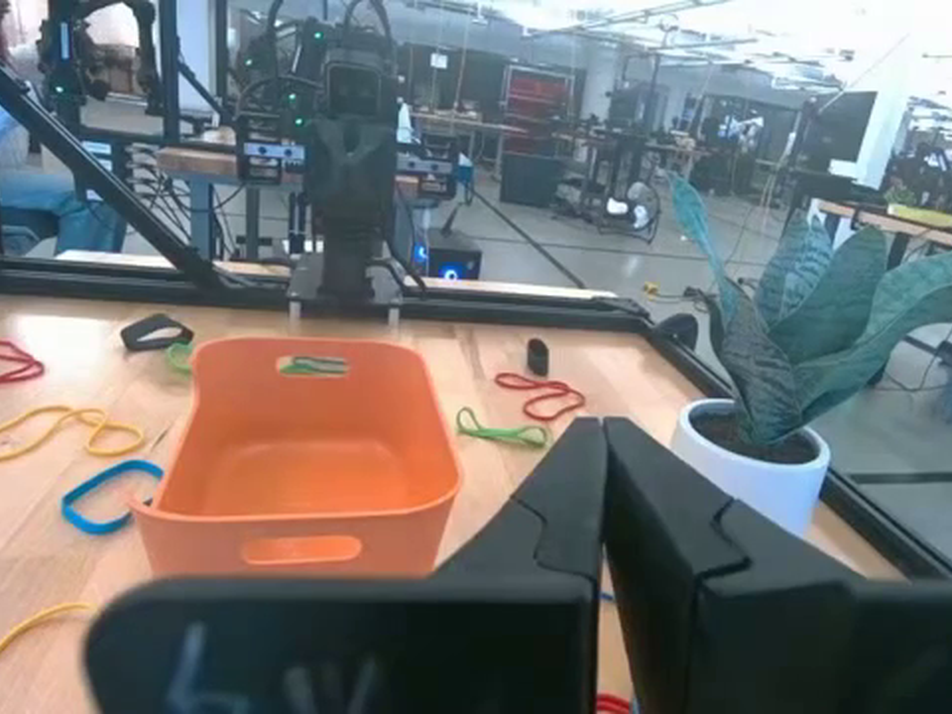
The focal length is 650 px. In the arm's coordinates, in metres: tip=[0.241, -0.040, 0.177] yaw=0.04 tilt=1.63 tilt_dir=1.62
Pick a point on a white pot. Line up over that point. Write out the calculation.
White pot: pixel (778, 486)
Spot straight below the gripper: below the picture
Offset right in the picture ≈ 0.155 m
Offset up in the picture ≈ 0.246 m
Picture right, in the arm's axes = (cos(yaw), sin(yaw)) = (cos(0.04), sin(0.04)) = (0.999, 0.040)
Picture up, in the arm's axes = (-sin(yaw), cos(yaw)) = (-0.040, 0.999)
Move = offset right · picture right + offset up · picture up = 0.155 · (0.999, 0.040) + 0.246 · (-0.040, 0.999) = (0.145, 0.252) m
New position = tip + move = (0.241, -0.040) + (0.145, 0.252) = (0.386, 0.212) m
Length of the move = √(0.145² + 0.252²) = 0.291 m
Already lined up (within 0.02 m)? 0.291 ≥ 0.02, so no
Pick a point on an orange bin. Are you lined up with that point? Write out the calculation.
Orange bin: pixel (310, 482)
Spot straight below the gripper: below the picture
Offset right in the picture ≈ -0.131 m
Offset up in the picture ≈ 0.275 m
Picture right, in the arm's axes = (cos(yaw), sin(yaw)) = (cos(0.04), sin(0.04)) = (0.999, 0.040)
Picture up, in the arm's axes = (-sin(yaw), cos(yaw)) = (-0.040, 0.999)
Move = offset right · picture right + offset up · picture up = -0.131 · (0.999, 0.040) + 0.275 · (-0.040, 0.999) = (-0.142, 0.269) m
New position = tip + move = (0.241, -0.040) + (-0.142, 0.269) = (0.099, 0.229) m
Length of the move = √((-0.142)² + 0.269²) = 0.304 m
Lined up (within 0.02 m)? 0.304 ≥ 0.02, so no
